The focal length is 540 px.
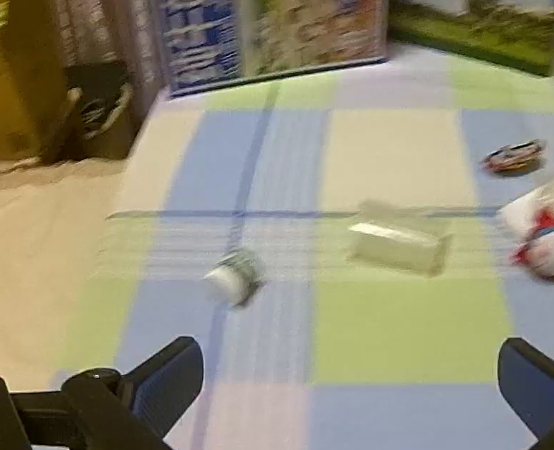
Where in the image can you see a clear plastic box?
(400,243)

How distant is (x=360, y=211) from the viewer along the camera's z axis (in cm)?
43.2

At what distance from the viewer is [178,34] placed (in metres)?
0.57

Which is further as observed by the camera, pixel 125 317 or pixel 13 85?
pixel 13 85

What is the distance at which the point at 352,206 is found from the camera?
47.8 centimetres

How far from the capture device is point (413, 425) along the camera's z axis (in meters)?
0.32

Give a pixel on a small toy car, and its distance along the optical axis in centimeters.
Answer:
[514,157], 47.0 centimeters

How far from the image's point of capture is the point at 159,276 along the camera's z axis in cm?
43.6

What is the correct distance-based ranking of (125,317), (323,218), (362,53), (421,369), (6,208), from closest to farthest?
(421,369) < (125,317) < (323,218) < (362,53) < (6,208)

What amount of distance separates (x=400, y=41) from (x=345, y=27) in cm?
12.4

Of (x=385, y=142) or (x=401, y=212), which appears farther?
(x=385, y=142)

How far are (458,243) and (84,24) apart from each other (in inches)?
63.92

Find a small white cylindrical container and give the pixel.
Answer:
[233, 279]

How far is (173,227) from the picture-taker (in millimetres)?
478

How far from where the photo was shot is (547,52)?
0.59m

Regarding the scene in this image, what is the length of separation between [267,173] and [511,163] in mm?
236

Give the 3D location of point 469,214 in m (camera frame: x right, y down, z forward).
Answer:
(0.171, -0.009, 0.455)

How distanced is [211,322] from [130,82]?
1.45 m

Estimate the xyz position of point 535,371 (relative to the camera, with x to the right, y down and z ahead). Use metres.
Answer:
(0.059, 0.034, 0.109)

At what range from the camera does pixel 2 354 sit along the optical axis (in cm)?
70.9
